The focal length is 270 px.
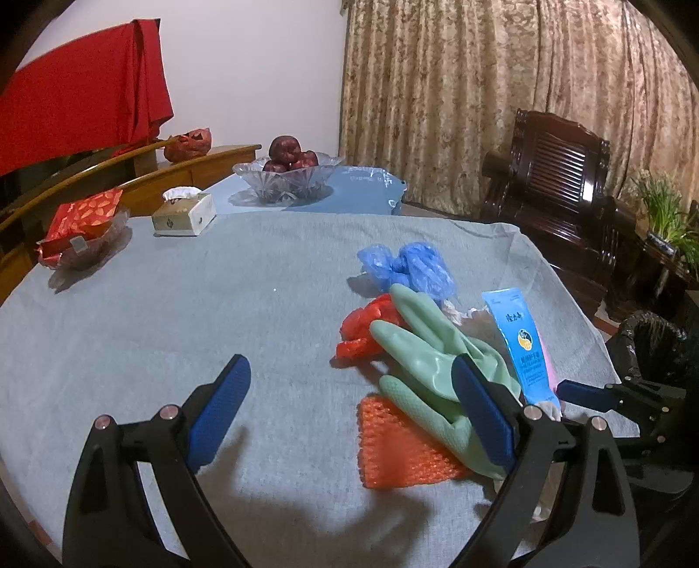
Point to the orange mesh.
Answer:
(400, 446)

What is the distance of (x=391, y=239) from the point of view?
0.402m

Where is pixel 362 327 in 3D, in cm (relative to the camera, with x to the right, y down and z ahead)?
(0.8, 3.3, 21.7)

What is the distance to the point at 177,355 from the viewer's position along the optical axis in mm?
218

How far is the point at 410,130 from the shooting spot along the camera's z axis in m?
1.909

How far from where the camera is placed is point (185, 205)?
1.363ft

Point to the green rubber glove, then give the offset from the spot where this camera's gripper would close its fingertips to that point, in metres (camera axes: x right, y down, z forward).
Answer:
[430, 363], offset (0.051, 0.014, 0.032)

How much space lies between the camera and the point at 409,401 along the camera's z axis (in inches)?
6.36

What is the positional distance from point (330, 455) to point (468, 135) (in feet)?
7.177

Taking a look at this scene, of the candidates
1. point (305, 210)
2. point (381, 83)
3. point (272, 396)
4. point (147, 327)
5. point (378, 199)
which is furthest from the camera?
point (381, 83)

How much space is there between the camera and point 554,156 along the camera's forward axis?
3.950 ft

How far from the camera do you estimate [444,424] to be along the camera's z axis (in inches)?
5.67

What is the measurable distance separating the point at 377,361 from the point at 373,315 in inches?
1.68

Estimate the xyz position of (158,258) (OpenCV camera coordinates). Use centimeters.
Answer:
(-33.2, -4.8, 37.2)

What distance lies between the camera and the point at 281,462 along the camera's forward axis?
149 millimetres

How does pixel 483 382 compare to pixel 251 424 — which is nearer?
pixel 483 382

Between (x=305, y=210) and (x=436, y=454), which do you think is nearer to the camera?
(x=436, y=454)

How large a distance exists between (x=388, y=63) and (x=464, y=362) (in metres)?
2.500

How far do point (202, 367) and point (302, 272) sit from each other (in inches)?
6.85
